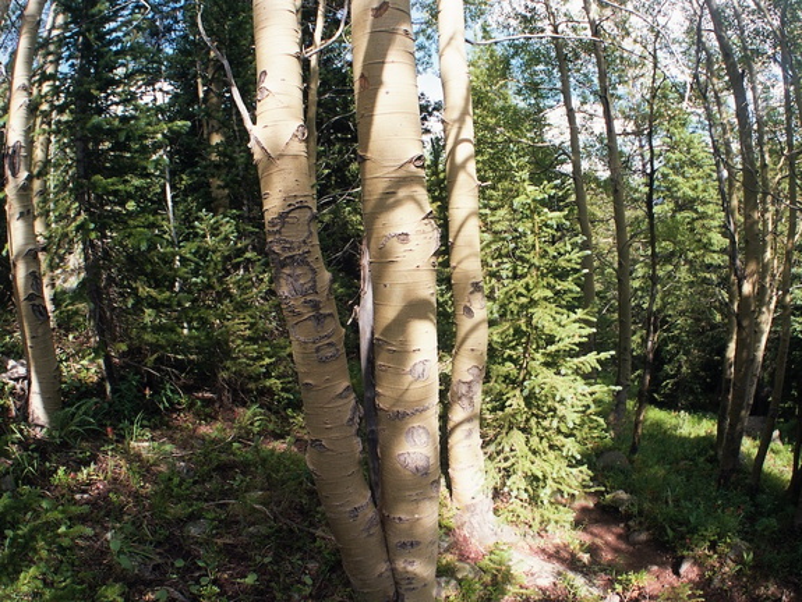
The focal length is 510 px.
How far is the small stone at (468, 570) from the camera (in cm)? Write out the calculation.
Edges: (454, 570), (479, 570)
Physical span ≈ 21.4 cm
Span in pixels = 479 - 454 = 25 px
Depth = focal length * physical span / span in pixels = 510 * 21.4 / 25 = 436.6 cm
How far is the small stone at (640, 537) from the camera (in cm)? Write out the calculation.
Edges: (627, 538), (650, 536)
Physical span ≈ 30.7 cm
Span in pixels = sqrt((650 - 627)^2 + (538 - 536)^2) = 23 px
Depth = focal length * physical span / span in pixels = 510 * 30.7 / 23 = 680.7 cm
